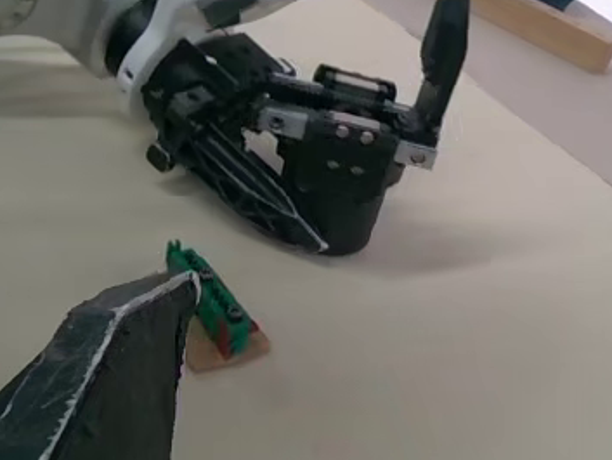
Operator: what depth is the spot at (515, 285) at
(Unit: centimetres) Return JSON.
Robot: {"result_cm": 31.1}
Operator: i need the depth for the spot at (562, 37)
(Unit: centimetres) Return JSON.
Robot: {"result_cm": 63.2}
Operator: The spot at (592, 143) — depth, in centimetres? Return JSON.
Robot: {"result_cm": 47.3}
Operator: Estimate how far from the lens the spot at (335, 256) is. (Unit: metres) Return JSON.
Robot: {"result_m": 0.299}
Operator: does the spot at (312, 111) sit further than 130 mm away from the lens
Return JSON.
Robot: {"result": true}
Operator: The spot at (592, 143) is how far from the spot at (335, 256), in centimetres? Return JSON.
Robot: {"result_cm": 27.0}
